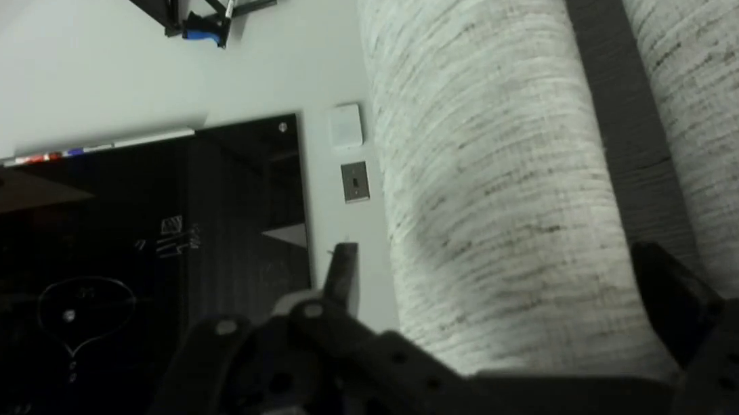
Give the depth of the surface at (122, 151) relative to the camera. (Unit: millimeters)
1615 millimeters

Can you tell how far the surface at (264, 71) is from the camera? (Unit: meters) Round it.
1.60 meters

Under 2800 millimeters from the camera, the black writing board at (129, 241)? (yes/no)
yes

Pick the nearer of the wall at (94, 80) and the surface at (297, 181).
the surface at (297, 181)

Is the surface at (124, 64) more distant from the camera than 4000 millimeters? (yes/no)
no

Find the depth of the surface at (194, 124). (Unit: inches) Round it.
63 inches

